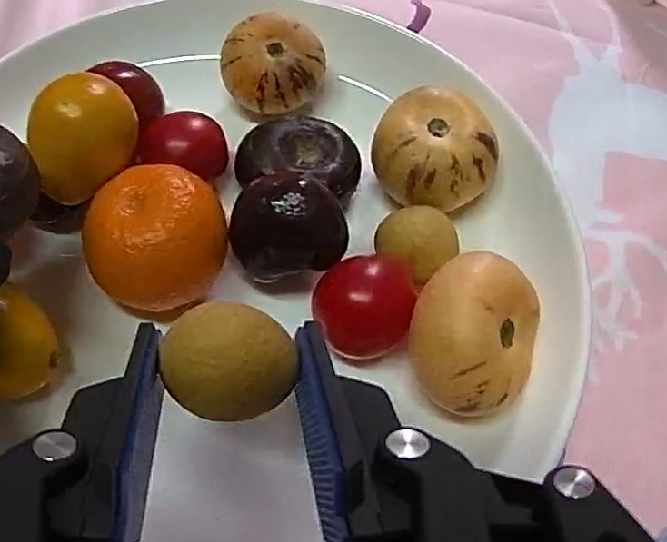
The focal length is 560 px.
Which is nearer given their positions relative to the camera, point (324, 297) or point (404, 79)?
point (324, 297)

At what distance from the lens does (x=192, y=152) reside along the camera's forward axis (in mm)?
183

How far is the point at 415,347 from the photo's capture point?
0.502ft

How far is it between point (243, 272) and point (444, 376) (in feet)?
0.262

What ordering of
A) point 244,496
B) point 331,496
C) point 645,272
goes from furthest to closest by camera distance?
point 645,272 → point 244,496 → point 331,496

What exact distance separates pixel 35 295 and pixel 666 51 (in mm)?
352

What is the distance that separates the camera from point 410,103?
189 millimetres

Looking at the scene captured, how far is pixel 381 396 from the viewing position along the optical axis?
0.101 meters

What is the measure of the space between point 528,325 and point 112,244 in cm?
12.3

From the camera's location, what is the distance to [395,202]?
0.207 m

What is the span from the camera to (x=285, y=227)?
0.165 m

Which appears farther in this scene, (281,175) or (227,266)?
(227,266)

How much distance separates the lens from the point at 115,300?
180 millimetres

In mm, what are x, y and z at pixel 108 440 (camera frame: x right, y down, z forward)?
(-35, 28, 81)

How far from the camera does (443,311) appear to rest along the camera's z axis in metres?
0.147

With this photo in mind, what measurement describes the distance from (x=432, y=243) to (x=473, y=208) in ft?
0.126

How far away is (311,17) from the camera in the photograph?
223 mm

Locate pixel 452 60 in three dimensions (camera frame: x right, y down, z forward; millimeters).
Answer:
(50, -82, 209)

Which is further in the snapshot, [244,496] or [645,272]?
[645,272]

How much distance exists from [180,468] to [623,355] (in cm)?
15.7

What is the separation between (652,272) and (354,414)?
0.168m

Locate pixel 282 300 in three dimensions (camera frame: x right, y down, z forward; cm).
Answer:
(-1.7, 1.0, 18.5)

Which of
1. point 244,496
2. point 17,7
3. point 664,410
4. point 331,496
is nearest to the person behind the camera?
point 331,496
